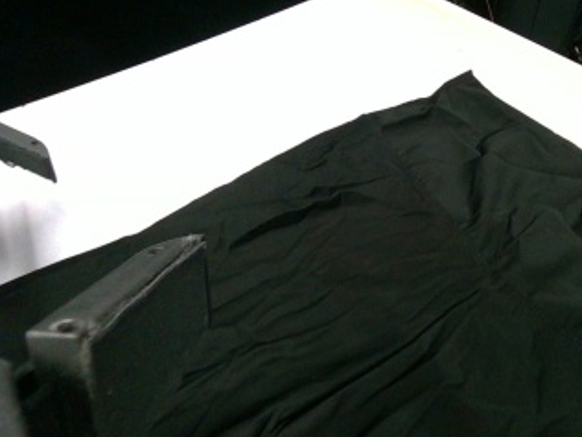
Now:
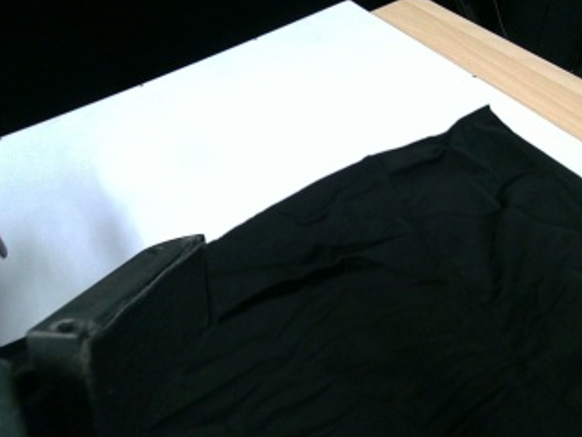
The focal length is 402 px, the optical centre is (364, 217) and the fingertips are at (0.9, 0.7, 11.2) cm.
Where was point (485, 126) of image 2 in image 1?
[467, 87]
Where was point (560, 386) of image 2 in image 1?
[527, 290]
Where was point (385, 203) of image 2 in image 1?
[378, 151]
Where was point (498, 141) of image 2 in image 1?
[479, 100]
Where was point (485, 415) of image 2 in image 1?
[462, 313]
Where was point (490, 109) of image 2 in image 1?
[472, 74]
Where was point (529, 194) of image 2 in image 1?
[506, 144]
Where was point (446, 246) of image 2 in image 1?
[431, 184]
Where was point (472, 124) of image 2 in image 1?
[456, 86]
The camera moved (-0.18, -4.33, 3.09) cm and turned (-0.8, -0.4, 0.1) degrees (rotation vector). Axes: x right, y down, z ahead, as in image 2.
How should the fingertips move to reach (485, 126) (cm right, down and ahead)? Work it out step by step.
Same point in image 1: (467, 87)
Lens distortion: small
With the camera's turn undone = (467, 87) rotated by (0.8, 0.4, -0.1) degrees = (470, 80)
Parallax in y = 80 - 126 = -46 px
Pixels from centre = 80 - 217 = -137 px
Depth = (focal length * move down - pixels from centre * move ahead) / parallax = (402 * (-4.33) - (-137) * 3.09) / (-46) = (-1740.66 - (-423.33)) / (-46) = -1317.33 / (-46) = 28.6 cm
Right of the camera = (x - centre x) * depth / focal length = (485 - 364) * 28.6 / 402 = 8.6 cm
Down from the camera = (y - centre y) * depth / focal length = (126 - 217) * 28.6 / 402 = -6.5 cm
Offset = (right, down, depth) - fingertips = (8.6, -6.5, 28.6) - (0.9, 0.7, 11.2) = (7.7, -7.2, 17.4) cm
Between the fingers? no
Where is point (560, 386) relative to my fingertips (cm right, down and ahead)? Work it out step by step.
Same point in image 1: (527, 290)
Lens distortion: small
With the camera's turn undone = (527, 290) rotated by (0.8, 0.4, -0.1) degrees = (530, 284)
Parallax in y = 284 - 386 = -102 px
Pixels from centre = 284 - 217 = 67 px
Depth = (focal length * move down - pixels from centre * move ahead) / parallax = (402 * (-4.33) - 67 * 3.09) / (-102) = (-1740.66 - 207.03) / (-102) = -1947.69 / (-102) = 19.1 cm
Right of the camera = (x - centre x) * depth / focal length = (560 - 364) * 19.1 / 402 = 9.3 cm
Down from the camera = (y - centre y) * depth / focal length = (386 - 217) * 19.1 / 402 = 8.0 cm
Offset = (right, down, depth) - fingertips = (9.3, 8.0, 19.1) - (0.9, 0.7, 11.2) = (8.4, 7.3, 7.9) cm
Between the fingers? no
